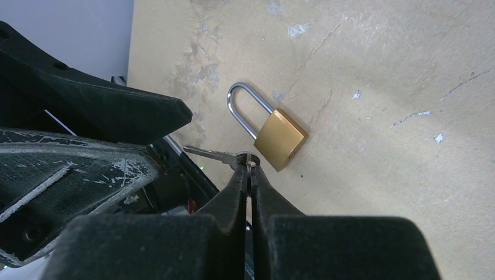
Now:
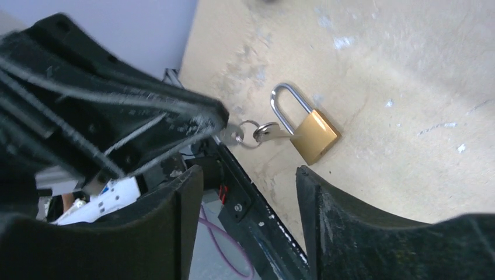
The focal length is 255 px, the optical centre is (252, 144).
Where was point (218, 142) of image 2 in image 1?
[179, 153]
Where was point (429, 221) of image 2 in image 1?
[413, 220]
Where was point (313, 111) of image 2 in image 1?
[275, 111]
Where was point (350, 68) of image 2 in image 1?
[309, 59]
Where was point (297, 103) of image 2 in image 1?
[257, 103]
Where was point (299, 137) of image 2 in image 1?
[263, 141]
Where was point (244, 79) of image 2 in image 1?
[197, 81]
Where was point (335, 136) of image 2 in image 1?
[302, 136]
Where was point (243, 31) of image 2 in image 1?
[187, 27]
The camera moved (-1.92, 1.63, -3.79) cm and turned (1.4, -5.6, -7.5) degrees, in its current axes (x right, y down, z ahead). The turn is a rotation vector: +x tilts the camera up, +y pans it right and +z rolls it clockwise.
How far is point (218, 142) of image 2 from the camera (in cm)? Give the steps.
Same point in image 1: (179, 153)
Lens distortion: small
Corrected for the turn = (179, 153) rotated by (-1.4, 5.6, 7.5) degrees = (204, 151)
Parallax in x = 204 − 218 = -14 px
Pixels from centre = 204 − 252 = -48 px
Depth = (focal length × move right − pixels from centre × move ahead) ÷ parallax = (255 × (-1.92) − (-48) × (-3.79)) ÷ (-14) = (-489.6 − 181.92) ÷ (-14) = -671.52 ÷ (-14) = 48.0 cm
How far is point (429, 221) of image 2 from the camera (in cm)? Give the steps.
Same point in image 1: (413, 220)
Lens distortion: small
Corrected for the turn = (413, 220) rotated by (-1.4, 5.6, 7.5) degrees = (439, 256)
Parallax in y = 256 − 221 = 35 px
Pixels from centre = 256 − 144 = 112 px
Depth = (focal length × move down − pixels from centre × move ahead) ÷ parallax = (255 × 1.63 − 112 × (-3.79)) ÷ 35 = (415.65 − (-424.48)) ÷ 35 = 840.13 ÷ 35 = 24.0 cm
